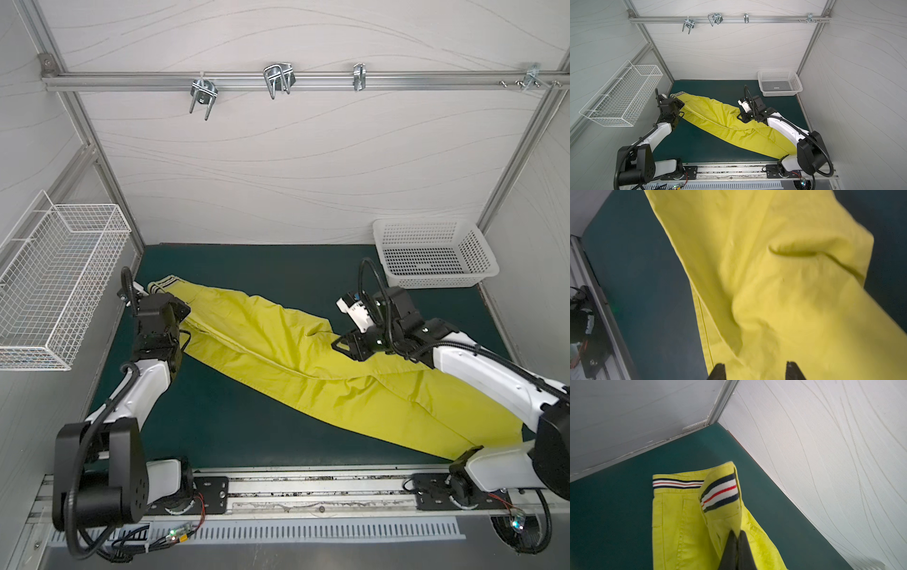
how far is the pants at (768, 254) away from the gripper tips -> About 4.5 in
